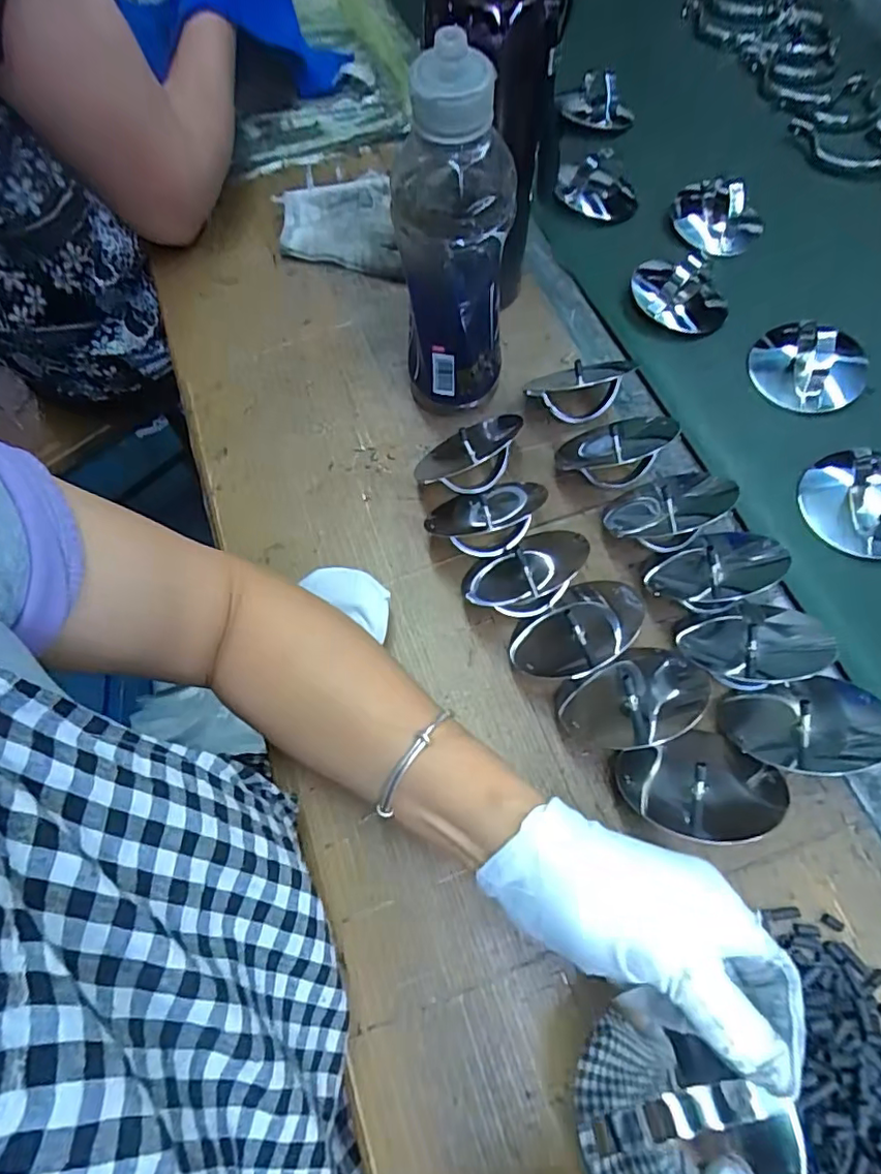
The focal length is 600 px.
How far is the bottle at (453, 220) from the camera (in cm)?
37.5
